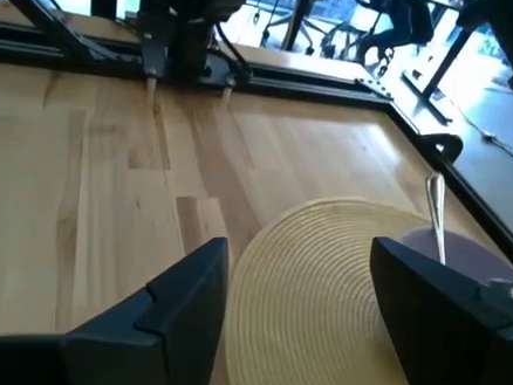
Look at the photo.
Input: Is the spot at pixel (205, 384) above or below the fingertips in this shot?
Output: In the shot, the spot at pixel (205, 384) is below the fingertips.
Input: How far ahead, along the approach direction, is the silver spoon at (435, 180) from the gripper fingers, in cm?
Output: 23.9 cm more.
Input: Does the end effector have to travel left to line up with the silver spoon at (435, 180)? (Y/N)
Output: N
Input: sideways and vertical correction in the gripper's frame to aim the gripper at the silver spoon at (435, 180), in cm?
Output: Move the gripper 14.4 cm right and 6.5 cm down.
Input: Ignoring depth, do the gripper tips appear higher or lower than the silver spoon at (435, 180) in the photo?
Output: The gripper tips are lower in the photo.
